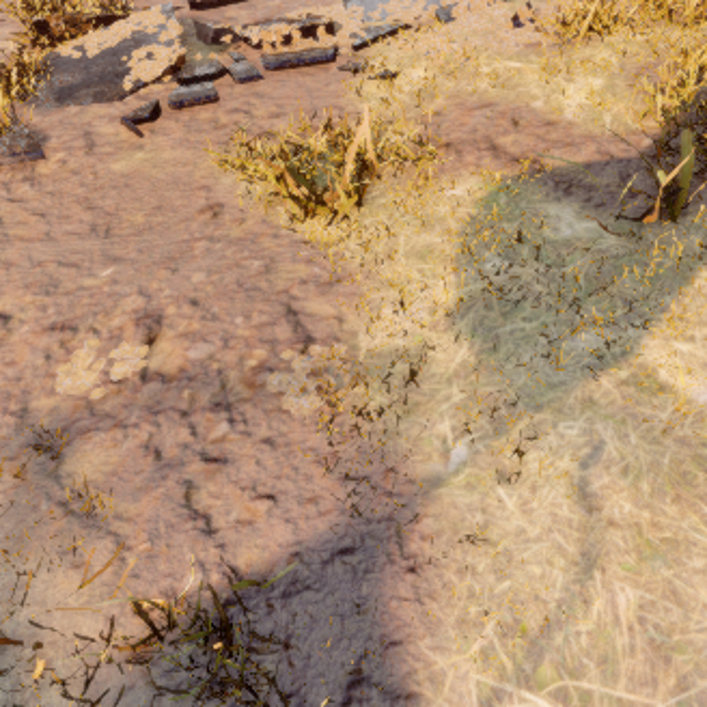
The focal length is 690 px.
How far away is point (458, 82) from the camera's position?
26.9ft

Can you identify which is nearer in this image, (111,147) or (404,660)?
(404,660)

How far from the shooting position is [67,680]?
418 cm

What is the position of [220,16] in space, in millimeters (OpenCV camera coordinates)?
(-2171, -5620, 11182)

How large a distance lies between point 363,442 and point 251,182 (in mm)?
3771

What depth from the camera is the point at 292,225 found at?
7.06 meters

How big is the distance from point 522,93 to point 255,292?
4073 millimetres

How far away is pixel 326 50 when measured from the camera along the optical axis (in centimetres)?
942

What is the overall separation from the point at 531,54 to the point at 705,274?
4.28 metres

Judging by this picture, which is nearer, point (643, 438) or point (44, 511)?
point (643, 438)

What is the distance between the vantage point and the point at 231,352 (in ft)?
18.6

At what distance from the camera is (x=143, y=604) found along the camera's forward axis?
4171mm

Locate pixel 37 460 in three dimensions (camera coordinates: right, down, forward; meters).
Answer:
(-2.21, 0.72, 5.24)

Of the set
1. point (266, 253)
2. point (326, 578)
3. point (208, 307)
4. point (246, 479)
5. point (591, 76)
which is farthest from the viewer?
point (591, 76)

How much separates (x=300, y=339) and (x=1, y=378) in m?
2.38

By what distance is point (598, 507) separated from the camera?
422 cm

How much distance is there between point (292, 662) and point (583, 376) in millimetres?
2628

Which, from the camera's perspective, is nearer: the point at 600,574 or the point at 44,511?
the point at 600,574

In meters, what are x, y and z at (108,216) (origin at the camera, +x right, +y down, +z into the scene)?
(-2.65, -1.54, 7.77)

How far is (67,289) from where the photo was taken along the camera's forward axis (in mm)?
6505

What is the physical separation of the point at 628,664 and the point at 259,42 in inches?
369

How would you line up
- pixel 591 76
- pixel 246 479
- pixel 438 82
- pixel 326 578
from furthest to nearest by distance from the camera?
pixel 438 82, pixel 591 76, pixel 246 479, pixel 326 578

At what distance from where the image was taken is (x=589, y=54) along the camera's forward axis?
8.02 m
